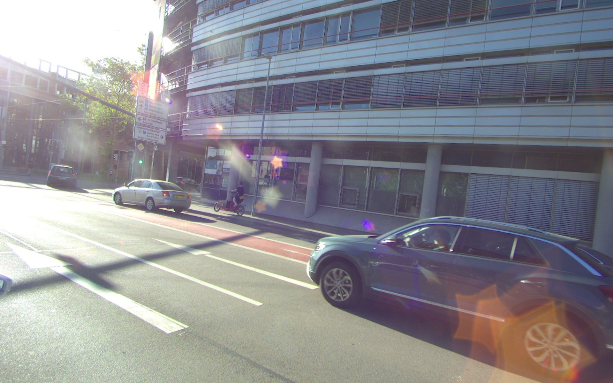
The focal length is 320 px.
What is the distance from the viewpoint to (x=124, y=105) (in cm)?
4261

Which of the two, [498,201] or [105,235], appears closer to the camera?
[105,235]

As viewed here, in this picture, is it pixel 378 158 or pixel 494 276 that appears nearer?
pixel 494 276

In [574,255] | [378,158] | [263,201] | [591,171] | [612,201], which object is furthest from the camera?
[263,201]

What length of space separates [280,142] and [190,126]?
787 cm

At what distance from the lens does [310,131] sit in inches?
646

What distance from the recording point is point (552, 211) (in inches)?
482

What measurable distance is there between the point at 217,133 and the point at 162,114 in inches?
221

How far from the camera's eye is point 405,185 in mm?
15293

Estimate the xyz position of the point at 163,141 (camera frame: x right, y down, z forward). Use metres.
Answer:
(-10.52, -4.13, 22.97)

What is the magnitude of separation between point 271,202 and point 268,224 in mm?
3806

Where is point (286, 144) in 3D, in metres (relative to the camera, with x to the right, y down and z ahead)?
(-1.28, -3.19, 18.63)

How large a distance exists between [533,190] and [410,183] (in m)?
4.87

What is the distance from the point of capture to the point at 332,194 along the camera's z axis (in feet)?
56.2

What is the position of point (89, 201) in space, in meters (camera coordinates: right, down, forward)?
(-11.26, 0.08, 16.29)

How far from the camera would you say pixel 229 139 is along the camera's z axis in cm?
1981

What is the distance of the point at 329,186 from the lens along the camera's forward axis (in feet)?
56.7

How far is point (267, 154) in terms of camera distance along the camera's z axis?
19585 millimetres

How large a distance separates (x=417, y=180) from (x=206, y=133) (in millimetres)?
13722

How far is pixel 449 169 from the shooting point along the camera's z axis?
13983mm

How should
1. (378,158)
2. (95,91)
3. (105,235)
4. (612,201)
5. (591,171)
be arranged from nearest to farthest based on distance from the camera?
(105,235) < (612,201) < (591,171) < (378,158) < (95,91)

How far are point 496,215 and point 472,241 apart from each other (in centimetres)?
1036

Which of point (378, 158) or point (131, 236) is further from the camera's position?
point (378, 158)
